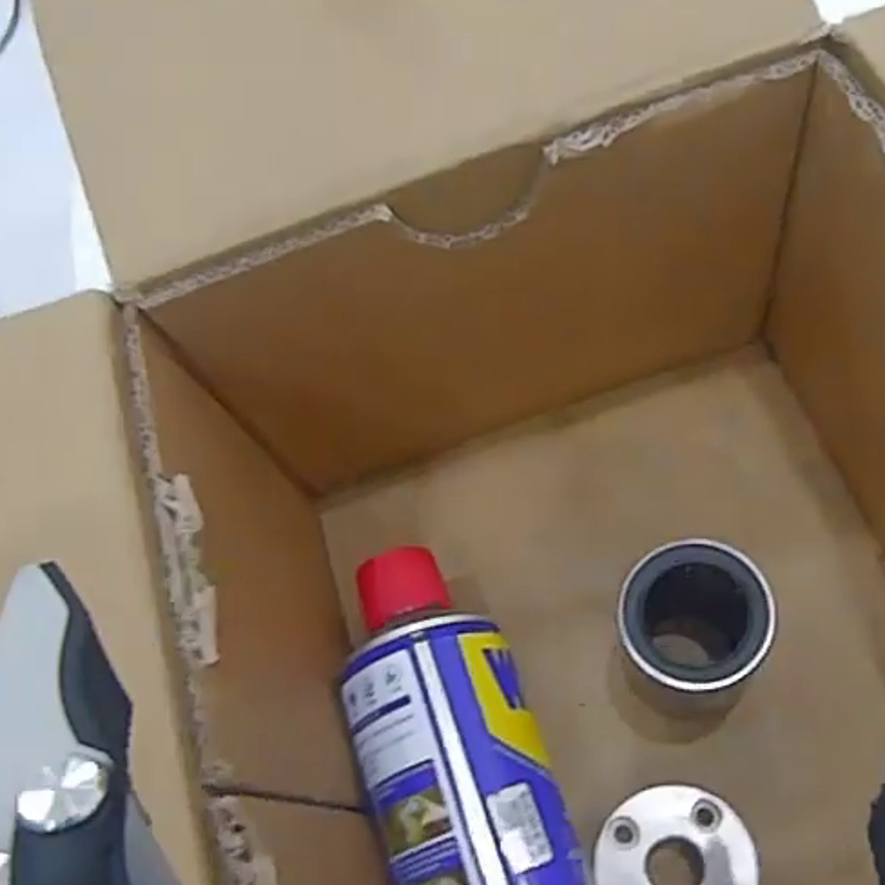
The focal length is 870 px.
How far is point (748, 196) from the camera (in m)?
0.301
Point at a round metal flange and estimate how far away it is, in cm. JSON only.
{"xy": [682, 820], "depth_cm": 30.0}
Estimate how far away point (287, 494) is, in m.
0.348
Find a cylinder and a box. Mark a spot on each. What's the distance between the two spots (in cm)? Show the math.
Cylinder: at (699, 608), depth ≈ 32.2 cm
Box: at (546, 256), depth ≈ 29.6 cm
Gap across the image ≈ 13.6 cm
Depth gap = 32.2 - 29.6 = 2.6 cm
Total distance = √(gap across the image² + depth gap²) = √(13.6² + 2.6²) = 13.8 cm
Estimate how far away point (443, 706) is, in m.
0.285
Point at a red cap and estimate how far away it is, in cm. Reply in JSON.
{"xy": [401, 581], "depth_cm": 32.0}
